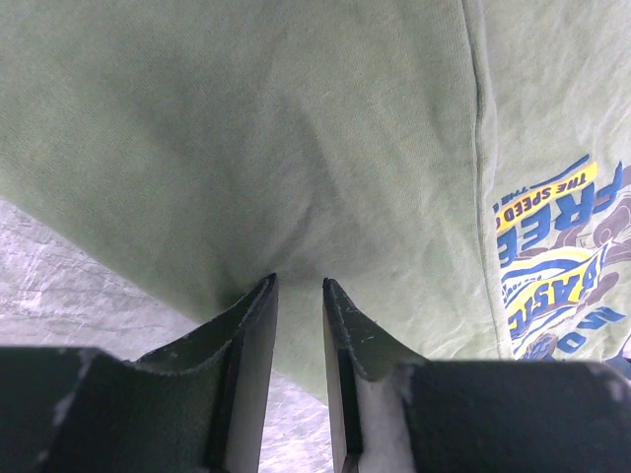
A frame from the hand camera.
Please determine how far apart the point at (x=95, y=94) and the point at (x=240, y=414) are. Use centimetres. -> 8.3
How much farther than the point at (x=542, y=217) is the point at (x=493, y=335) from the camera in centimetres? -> 5.7
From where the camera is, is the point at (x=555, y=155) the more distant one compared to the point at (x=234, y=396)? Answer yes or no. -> yes
